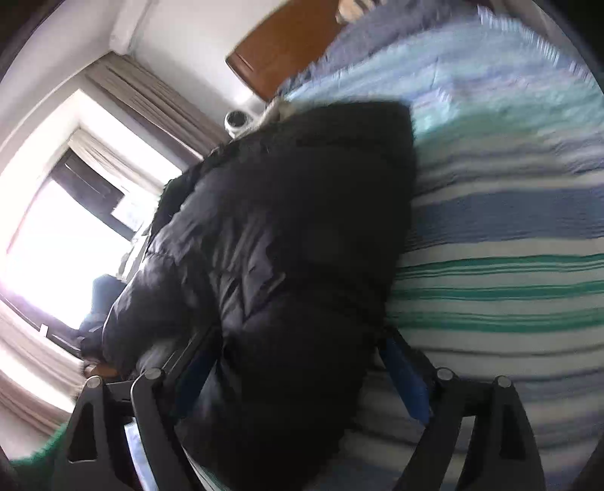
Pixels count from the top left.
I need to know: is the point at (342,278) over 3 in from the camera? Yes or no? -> Yes
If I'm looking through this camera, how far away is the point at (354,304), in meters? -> 0.109 m
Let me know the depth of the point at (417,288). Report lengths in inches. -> 5.6 in
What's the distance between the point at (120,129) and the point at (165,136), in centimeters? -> 55.2 cm
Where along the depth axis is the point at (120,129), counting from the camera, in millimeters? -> 1507 mm
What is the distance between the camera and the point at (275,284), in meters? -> 0.109 m
